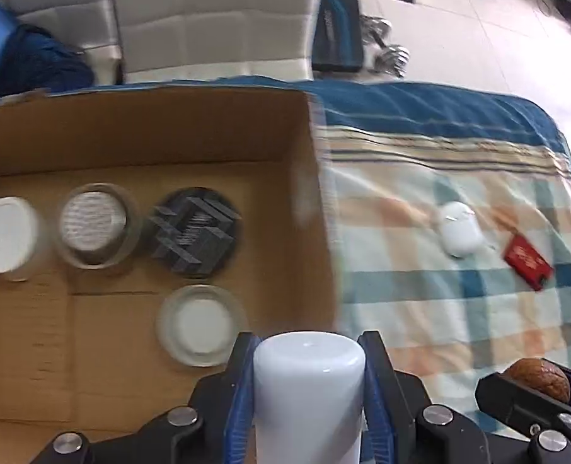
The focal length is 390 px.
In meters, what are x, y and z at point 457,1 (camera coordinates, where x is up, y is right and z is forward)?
(1.215, 0.878, 1.622)

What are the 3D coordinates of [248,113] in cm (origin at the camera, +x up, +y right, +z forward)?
(9.1, -2.9, 28.6)

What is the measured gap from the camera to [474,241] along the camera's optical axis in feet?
1.185

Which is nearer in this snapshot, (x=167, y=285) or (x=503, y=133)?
(x=167, y=285)

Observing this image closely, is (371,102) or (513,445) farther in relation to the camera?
(371,102)

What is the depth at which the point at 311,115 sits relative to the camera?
265 mm

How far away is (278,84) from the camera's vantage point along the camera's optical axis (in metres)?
0.389

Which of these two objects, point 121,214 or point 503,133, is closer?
point 121,214

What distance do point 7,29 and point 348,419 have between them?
3.036ft

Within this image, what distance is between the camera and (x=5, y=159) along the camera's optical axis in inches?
11.39

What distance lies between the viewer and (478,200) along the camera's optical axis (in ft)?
1.277

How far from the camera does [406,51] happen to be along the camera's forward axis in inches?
50.33

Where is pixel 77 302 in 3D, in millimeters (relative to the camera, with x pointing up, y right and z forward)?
(-60, -183, 302)

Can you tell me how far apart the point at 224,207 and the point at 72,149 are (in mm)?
148

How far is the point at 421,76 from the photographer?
1381 millimetres

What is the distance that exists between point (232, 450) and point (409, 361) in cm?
30.0

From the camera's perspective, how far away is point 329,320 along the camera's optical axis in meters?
0.240

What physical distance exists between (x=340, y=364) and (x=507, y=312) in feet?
1.149

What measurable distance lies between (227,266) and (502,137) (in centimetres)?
34.5

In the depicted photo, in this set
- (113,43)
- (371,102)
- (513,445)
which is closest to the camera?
(513,445)

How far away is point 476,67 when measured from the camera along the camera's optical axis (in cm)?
147.3

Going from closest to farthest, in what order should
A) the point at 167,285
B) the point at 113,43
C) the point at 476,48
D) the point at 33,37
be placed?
the point at 167,285
the point at 33,37
the point at 113,43
the point at 476,48

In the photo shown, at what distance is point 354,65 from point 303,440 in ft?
4.349
